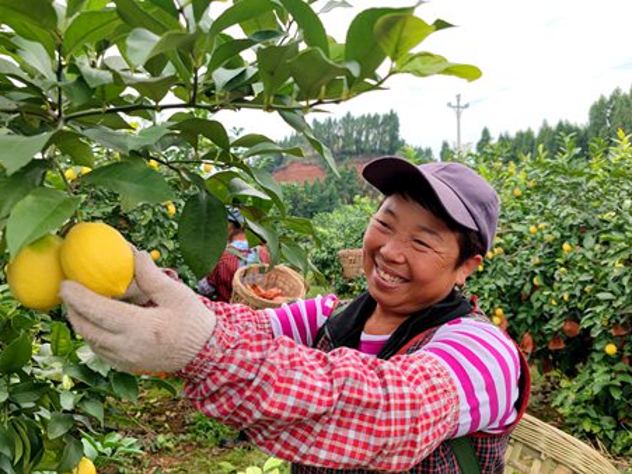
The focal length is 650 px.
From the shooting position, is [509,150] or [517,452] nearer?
[517,452]

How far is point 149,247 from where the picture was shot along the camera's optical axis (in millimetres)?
3954

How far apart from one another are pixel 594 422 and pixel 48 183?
10.2ft

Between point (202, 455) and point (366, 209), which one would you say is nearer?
point (202, 455)

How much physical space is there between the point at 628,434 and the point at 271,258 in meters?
2.90

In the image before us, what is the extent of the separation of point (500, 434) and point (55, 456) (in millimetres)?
746

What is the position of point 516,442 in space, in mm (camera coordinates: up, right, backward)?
(-498, 486, -1585)

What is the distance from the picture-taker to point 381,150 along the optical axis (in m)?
44.3

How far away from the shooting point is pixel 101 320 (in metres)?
0.70

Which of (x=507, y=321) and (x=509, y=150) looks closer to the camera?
(x=507, y=321)

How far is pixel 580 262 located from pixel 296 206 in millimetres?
21706

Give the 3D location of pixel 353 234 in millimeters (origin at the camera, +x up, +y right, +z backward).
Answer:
(38, 681, -11759)

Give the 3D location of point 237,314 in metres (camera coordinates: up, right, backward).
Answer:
(-0.13, -0.14, -1.13)

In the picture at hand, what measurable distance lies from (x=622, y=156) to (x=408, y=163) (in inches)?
127

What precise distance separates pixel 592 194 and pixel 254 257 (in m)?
2.20

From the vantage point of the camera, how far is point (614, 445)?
3.19m

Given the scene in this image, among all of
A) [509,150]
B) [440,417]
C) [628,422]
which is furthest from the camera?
[509,150]

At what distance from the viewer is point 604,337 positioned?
10.7ft

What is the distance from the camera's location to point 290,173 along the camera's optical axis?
47.5 metres

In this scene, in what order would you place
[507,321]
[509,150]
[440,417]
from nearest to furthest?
[440,417]
[507,321]
[509,150]

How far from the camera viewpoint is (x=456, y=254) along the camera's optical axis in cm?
125

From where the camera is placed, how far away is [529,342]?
3.70 meters

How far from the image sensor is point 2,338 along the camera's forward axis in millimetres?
1001
